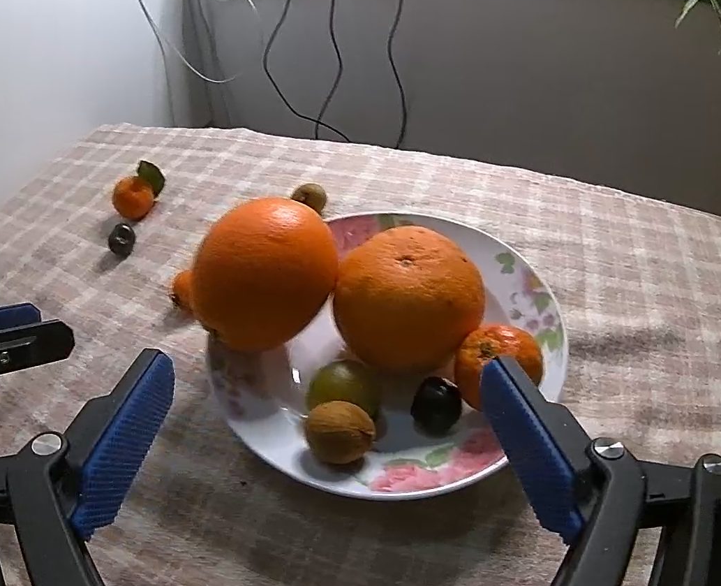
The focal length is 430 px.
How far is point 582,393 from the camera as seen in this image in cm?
20.9

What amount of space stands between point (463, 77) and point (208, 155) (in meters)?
0.40

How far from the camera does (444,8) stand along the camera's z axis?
19.66 inches

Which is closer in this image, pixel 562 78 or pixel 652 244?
pixel 652 244

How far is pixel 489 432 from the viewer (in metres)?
0.17

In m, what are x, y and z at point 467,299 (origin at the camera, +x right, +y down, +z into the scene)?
(0.048, 0.004, 0.190)

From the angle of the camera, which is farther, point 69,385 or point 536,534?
point 69,385

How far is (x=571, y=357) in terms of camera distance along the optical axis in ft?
0.74

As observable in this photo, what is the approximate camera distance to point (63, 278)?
28.1 cm

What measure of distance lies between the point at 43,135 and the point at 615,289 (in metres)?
0.64

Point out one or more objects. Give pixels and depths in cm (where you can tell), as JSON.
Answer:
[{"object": "green fruit", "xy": [344, 387], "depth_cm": 18.4}, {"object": "brown fruit", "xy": [339, 432], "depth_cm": 15.8}, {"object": "dark plum", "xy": [437, 404], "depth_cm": 18.5}, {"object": "tangerine", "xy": [519, 348]}, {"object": "flowered white plate", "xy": [458, 479], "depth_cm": 15.2}]

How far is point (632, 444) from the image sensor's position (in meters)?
0.18

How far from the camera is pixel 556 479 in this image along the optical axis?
7.5cm

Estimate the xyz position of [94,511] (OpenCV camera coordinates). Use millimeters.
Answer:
(-48, 43, 63)

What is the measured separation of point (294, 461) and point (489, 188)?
27.5cm

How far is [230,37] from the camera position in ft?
2.03

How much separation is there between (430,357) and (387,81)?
54.6 centimetres
